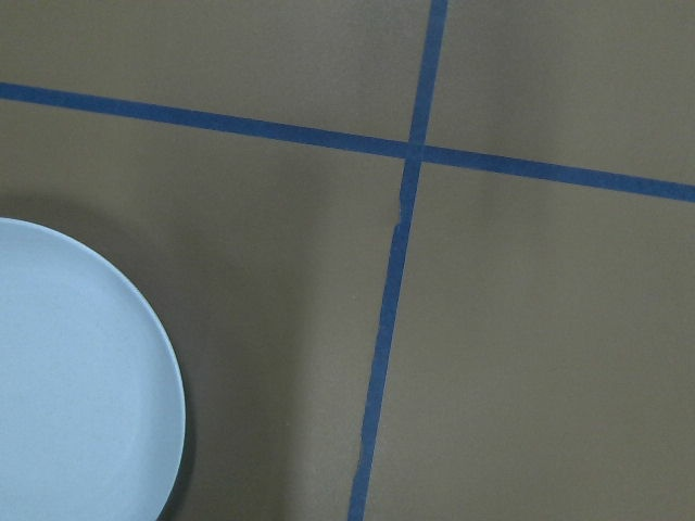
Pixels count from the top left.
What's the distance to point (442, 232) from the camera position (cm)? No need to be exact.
about 31 centimetres

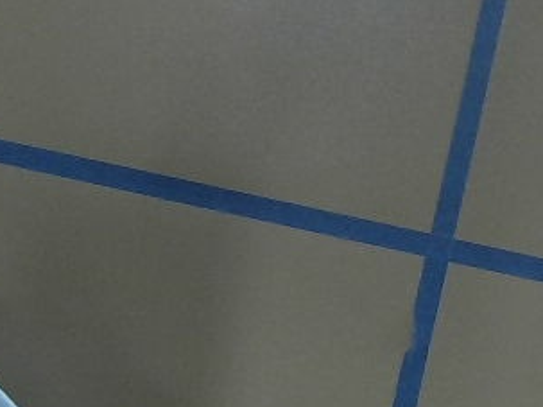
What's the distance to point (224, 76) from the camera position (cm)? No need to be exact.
about 36 centimetres

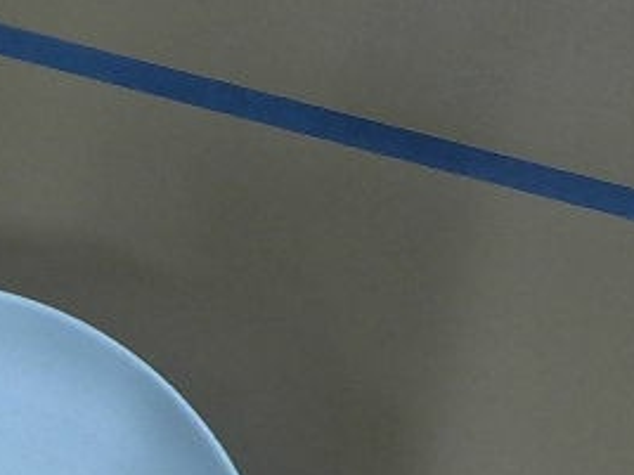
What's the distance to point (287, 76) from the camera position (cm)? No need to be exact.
about 36 centimetres

